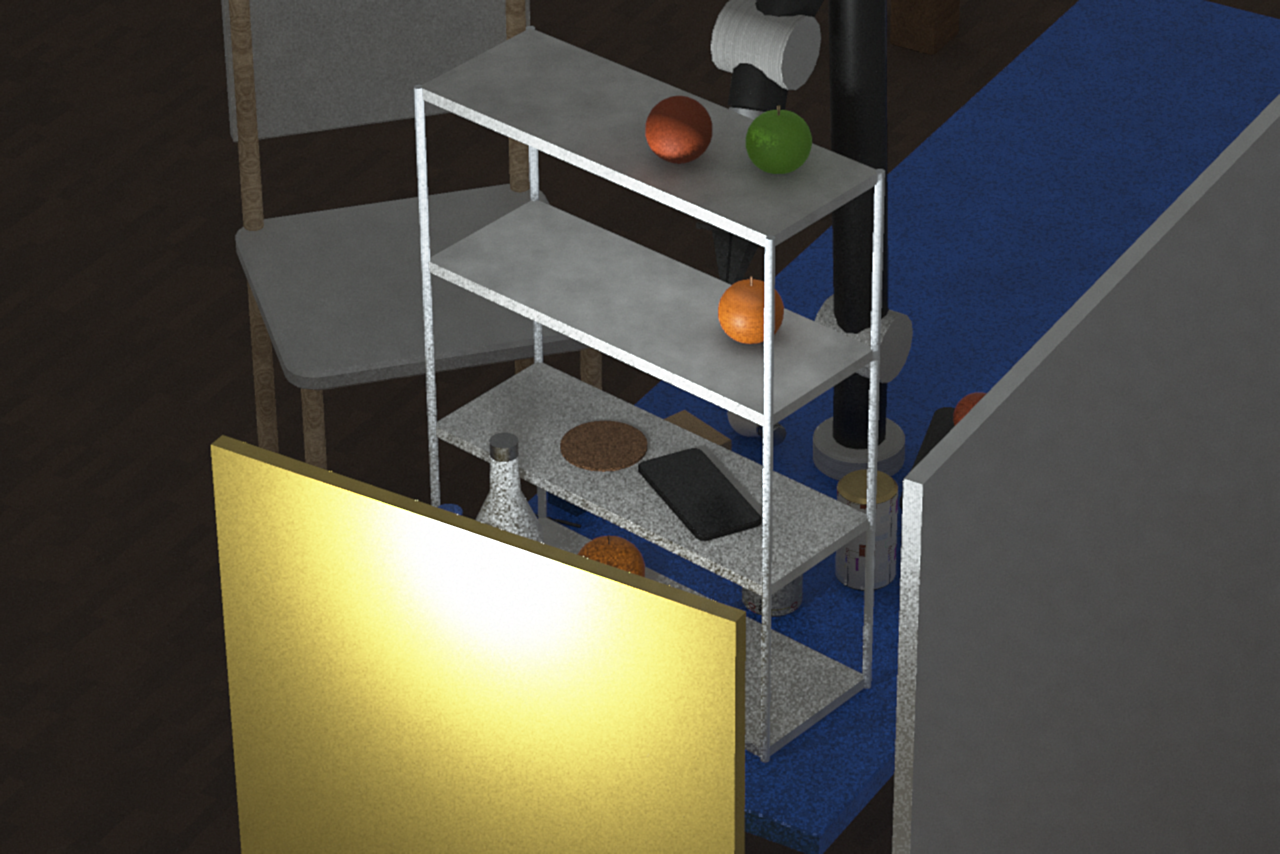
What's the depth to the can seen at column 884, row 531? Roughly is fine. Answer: about 463 cm
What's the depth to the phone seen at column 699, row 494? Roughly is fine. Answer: about 442 cm
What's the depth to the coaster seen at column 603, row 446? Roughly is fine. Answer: about 451 cm
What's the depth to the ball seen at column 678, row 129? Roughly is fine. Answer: about 415 cm
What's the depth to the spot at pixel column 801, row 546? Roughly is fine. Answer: about 436 cm
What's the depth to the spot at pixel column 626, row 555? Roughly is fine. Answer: about 459 cm
